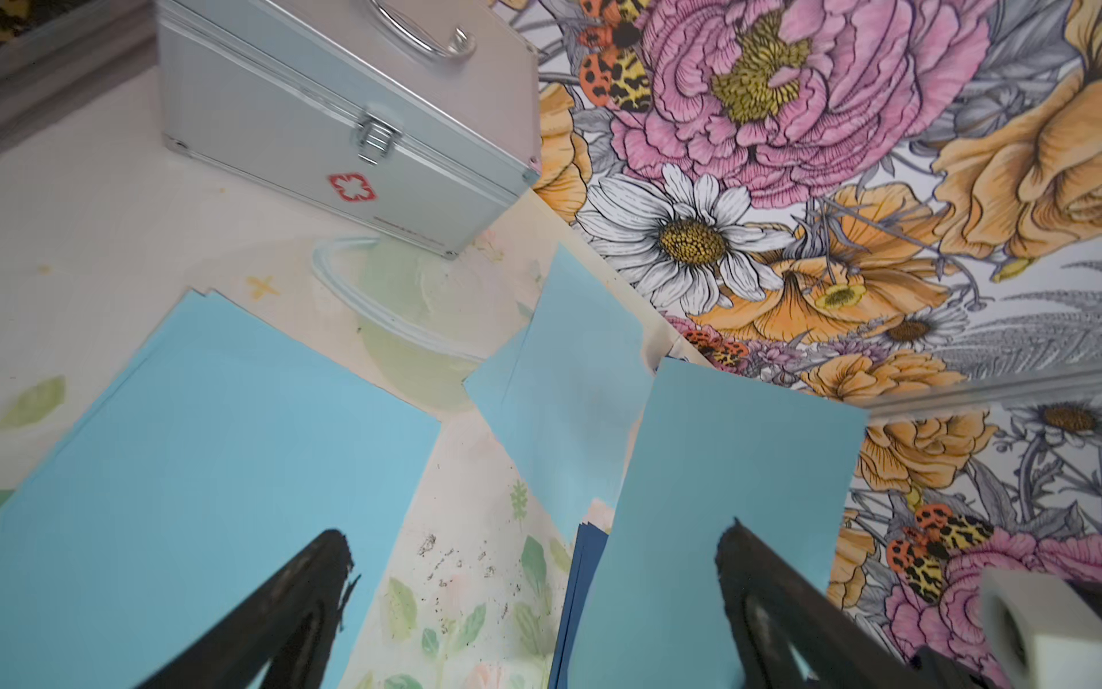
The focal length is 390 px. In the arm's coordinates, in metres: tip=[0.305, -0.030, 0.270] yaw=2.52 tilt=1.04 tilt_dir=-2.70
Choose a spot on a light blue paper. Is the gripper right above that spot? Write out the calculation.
Light blue paper: pixel (239, 448)
Where the gripper would land: (313, 518)
Gap right in the picture ≈ -0.055 m
Gap up in the picture ≈ 0.043 m
Picture right, in the arm's axes = (cos(yaw), sin(yaw)) = (cos(2.52), sin(2.52)) = (-0.813, 0.582)
Picture up, in the arm's axes = (-sin(yaw), cos(yaw)) = (-0.582, -0.813)
Move = gap right × picture right + gap up × picture up = -0.055 × (-0.813, 0.582) + 0.043 × (-0.582, -0.813) = (0.020, -0.067) m
New position = tip + move = (0.305, -0.030) + (0.020, -0.067) = (0.325, -0.097) m
Length of the move = √(0.020² + (-0.067)²) = 0.070 m
Lined up (within 0.02 m)? 0.070 ≥ 0.02, so no
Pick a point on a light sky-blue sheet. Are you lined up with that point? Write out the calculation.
Light sky-blue sheet: pixel (560, 388)
Where the gripper would land: (313, 518)
Gap right in the picture ≈ 0.257 m
Gap up in the picture ≈ 0.134 m
Picture right, in the arm's axes = (cos(yaw), sin(yaw)) = (cos(2.52), sin(2.52)) = (-0.813, 0.582)
Picture up, in the arm's axes = (-sin(yaw), cos(yaw)) = (-0.582, -0.813)
Move = gap right × picture right + gap up × picture up = 0.257 × (-0.813, 0.582) + 0.134 × (-0.582, -0.813) = (-0.287, 0.041) m
New position = tip + move = (0.305, -0.030) + (-0.287, 0.041) = (0.018, 0.011) m
Length of the move = √((-0.287)² + 0.041²) = 0.290 m
Lined up (within 0.02 m)? 0.290 ≥ 0.02, so no
